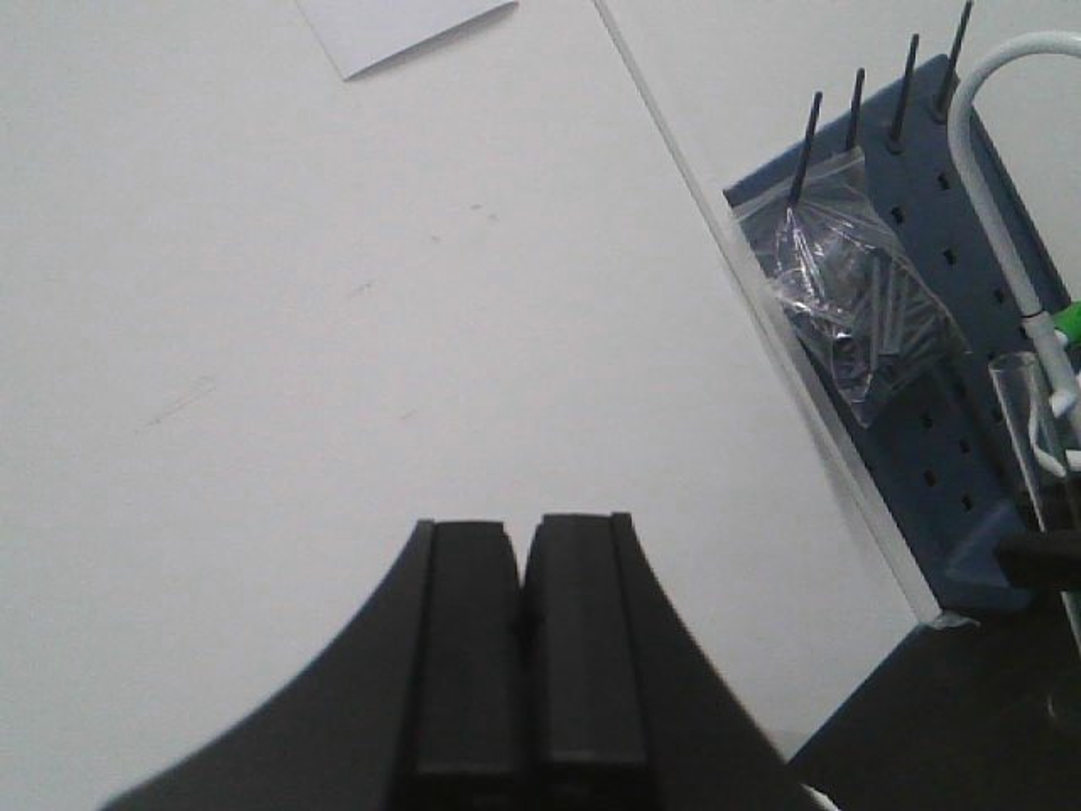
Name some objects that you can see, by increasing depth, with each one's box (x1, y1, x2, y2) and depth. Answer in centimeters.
- green plastic part: [1052, 301, 1081, 345], 89.2 cm
- white hose: [948, 32, 1081, 439], 89.3 cm
- clear plastic bag: [735, 149, 964, 427], 91.0 cm
- blue pegboard: [726, 56, 1067, 610], 100.0 cm

